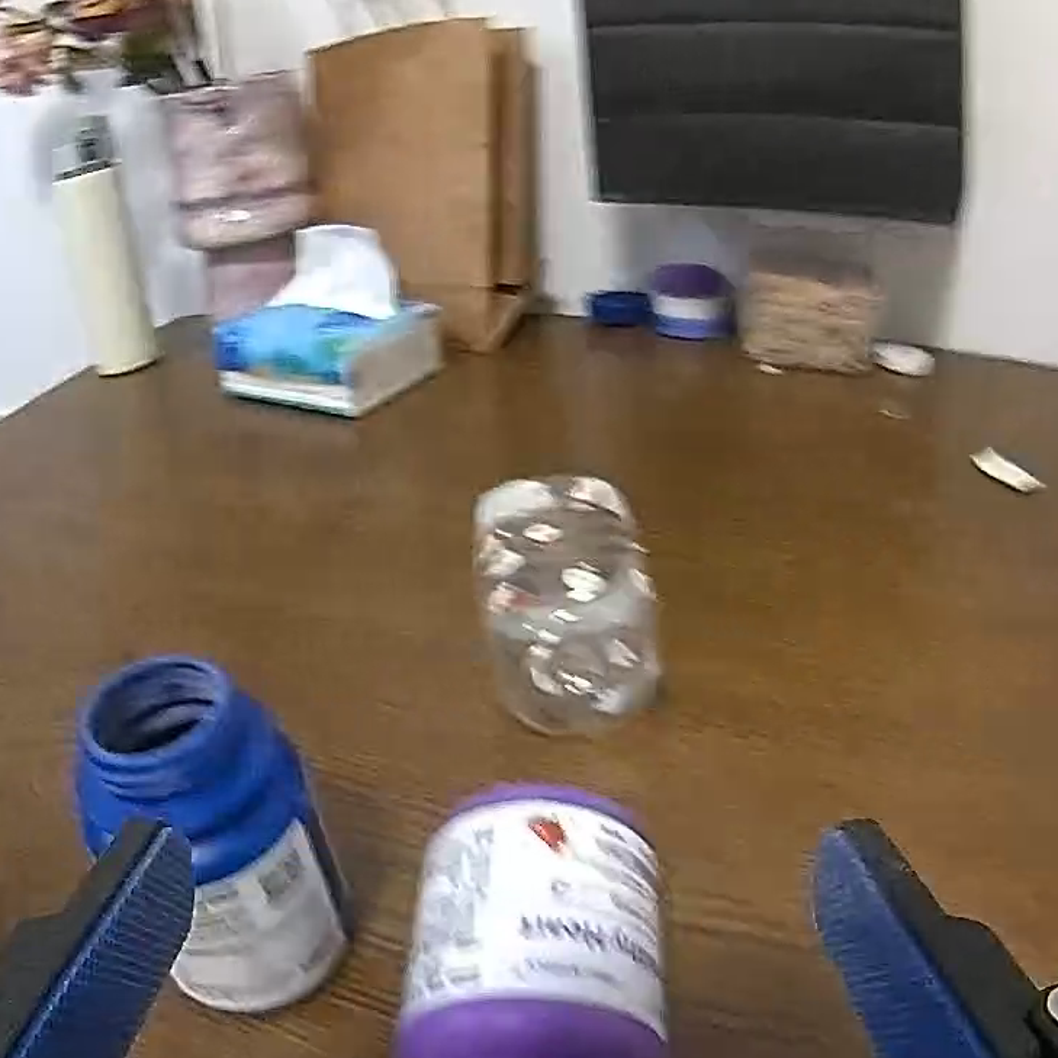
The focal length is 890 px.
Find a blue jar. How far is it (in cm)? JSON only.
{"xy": [279, 933], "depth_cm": 21.9}
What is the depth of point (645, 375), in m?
0.617
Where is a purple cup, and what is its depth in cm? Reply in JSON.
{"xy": [529, 1031], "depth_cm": 16.6}
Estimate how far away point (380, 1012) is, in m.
0.234
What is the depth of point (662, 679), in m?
0.345
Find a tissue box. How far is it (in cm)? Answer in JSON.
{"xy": [335, 363], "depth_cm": 56.8}
